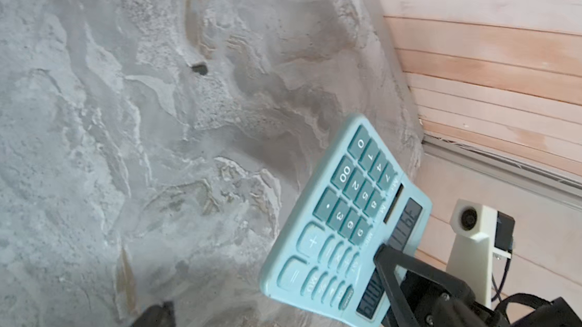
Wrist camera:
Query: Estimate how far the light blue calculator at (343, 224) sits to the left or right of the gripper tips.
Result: Right: 2.5 centimetres.
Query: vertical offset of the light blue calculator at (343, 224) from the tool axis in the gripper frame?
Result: Down: 7.0 centimetres.
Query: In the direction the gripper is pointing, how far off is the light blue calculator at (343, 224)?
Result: Roughly 10.7 centimetres.
